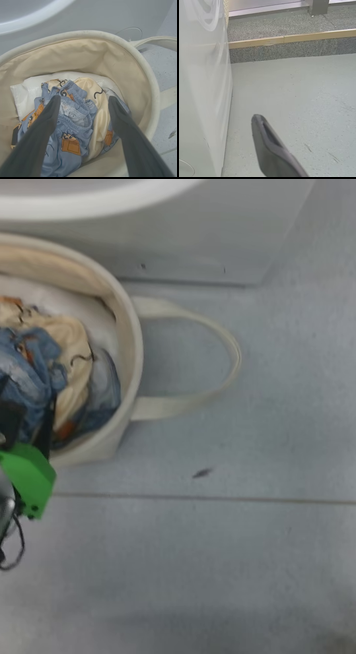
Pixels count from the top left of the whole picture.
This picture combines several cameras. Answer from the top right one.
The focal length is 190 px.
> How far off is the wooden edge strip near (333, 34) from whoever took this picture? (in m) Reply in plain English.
The range from the camera to the wooden edge strip near (333, 34) is 0.951 metres.
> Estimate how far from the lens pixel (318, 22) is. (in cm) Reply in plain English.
Relative to the camera, pixel (318, 22) sits at a depth of 104.4 centimetres.
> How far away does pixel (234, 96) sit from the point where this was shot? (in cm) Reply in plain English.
Relative to the camera, pixel (234, 96) sits at a depth of 75.7 centimetres.
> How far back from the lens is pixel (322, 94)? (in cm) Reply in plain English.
The camera is separated from pixel (322, 94) by 77.6 centimetres.
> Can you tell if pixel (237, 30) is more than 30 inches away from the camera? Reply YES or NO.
YES
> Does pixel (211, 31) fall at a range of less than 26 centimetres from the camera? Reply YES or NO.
NO
